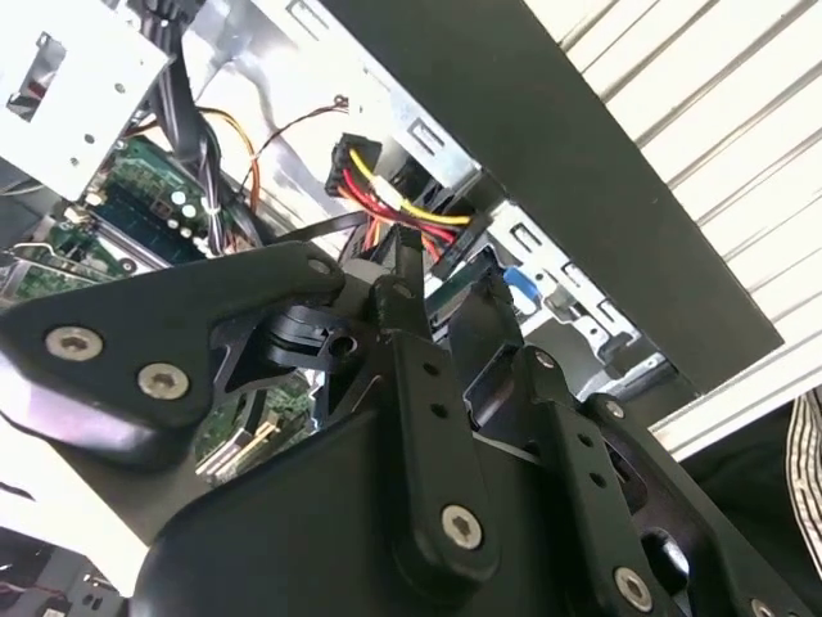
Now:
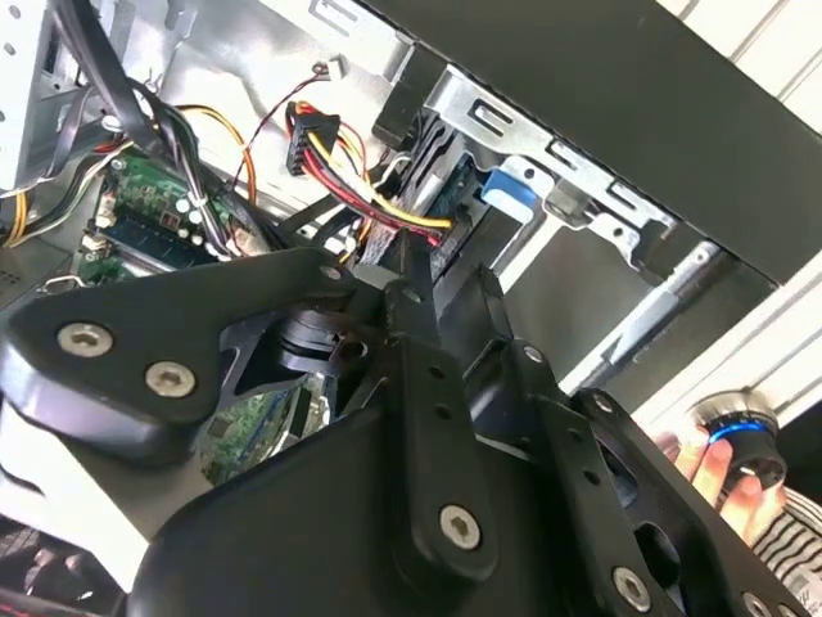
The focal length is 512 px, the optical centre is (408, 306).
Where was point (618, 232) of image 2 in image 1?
[593, 331]
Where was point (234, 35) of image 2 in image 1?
[263, 50]
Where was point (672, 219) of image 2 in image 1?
[638, 333]
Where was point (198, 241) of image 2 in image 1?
[187, 233]
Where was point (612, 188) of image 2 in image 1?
[601, 304]
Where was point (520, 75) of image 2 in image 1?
[559, 215]
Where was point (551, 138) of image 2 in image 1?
[567, 261]
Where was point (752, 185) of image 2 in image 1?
[700, 323]
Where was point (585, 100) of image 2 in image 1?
[601, 243]
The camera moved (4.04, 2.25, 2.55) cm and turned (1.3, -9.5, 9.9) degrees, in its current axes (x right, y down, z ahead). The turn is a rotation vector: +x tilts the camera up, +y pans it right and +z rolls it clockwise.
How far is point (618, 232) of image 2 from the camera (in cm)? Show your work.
Same point in image 1: (593, 331)
Lens distortion: small
With the camera's turn undone = (593, 331) rotated by (-1.3, 9.5, -9.9) degrees = (699, 303)
Parallax in x = 699 − 618 = 81 px
Pixels from centre = 699 − 408 = 291 px
Depth = (focal length × move right − pixels from centre × move ahead) / parallax = (512 × 4.04 − 291 × 2.55) / 81 = (2068.48 − 742.05) / 81 = 1326.43 / 81 = 16.4 cm
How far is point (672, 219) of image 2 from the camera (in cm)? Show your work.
Same point in image 1: (638, 333)
Lens distortion: small
With the camera's turn undone = (638, 333) rotated by (-1.3, 9.5, -9.9) degrees = (752, 296)
Parallax in x = 752 − 672 = 80 px
Pixels from centre = 752 − 408 = 344 px
Depth = (focal length × move right − pixels from centre × move ahead) / parallax = (512 × 4.04 − 344 × 2.55) / 80 = (2068.48 − 877.2) / 80 = 1191.28 / 80 = 14.9 cm
